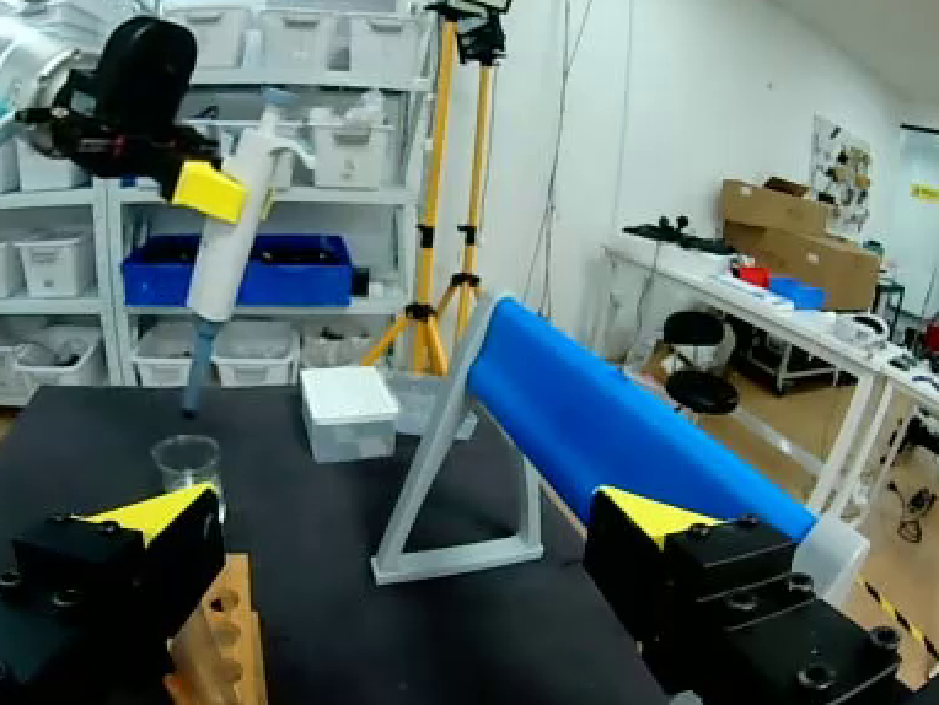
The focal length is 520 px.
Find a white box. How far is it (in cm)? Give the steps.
Position in the image: (345, 401)
Endpoints: (303, 418), (399, 410)
Span in pixels = √((399 − 303)² + (418 − 410)²) = 96 px
Actual span ≈ 11.2 cm
Distance from the camera = focal length × actual span / span in pixels = 520 × 11.2 / 96 = 60.7 cm
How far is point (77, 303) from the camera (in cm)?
168.3
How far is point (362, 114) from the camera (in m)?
1.570
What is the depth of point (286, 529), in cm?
47.8
